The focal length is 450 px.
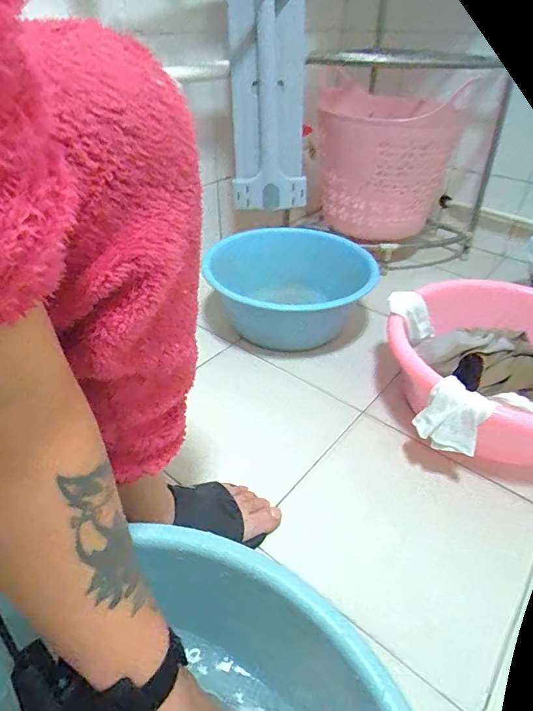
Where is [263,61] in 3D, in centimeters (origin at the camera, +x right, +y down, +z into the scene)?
(-0.7, -65.8, 100.7)

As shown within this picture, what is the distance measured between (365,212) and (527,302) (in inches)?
16.22

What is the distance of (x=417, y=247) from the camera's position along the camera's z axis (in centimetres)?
110.5

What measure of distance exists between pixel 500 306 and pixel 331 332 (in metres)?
0.301

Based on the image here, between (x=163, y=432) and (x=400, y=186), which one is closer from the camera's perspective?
(x=163, y=432)

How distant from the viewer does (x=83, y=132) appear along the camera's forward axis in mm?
246

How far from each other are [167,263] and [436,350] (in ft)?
1.773

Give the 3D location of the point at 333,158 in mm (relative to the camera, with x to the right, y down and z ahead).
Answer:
(151, -441, 1005)

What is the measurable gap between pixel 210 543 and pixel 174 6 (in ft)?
3.331

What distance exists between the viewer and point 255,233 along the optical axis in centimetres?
95.7

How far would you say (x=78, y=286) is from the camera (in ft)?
0.906

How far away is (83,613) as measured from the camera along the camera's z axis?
262 mm

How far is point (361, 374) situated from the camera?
0.801 m

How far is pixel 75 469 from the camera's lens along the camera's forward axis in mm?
254

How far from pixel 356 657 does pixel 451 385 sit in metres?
0.363

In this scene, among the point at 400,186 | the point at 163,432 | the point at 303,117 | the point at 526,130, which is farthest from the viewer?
the point at 303,117

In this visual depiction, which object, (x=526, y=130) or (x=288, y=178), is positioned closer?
(x=526, y=130)

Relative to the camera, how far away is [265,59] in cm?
100.1

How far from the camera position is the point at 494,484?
62.7 cm

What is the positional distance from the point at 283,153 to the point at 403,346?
0.584 metres

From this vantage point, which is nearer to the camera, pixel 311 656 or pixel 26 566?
pixel 26 566

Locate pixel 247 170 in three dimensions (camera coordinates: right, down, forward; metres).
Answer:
(-0.047, -0.471, 1.146)

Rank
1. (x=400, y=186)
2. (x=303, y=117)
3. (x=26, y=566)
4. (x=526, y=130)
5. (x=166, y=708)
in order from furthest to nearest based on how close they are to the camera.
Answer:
(x=303, y=117)
(x=400, y=186)
(x=526, y=130)
(x=166, y=708)
(x=26, y=566)
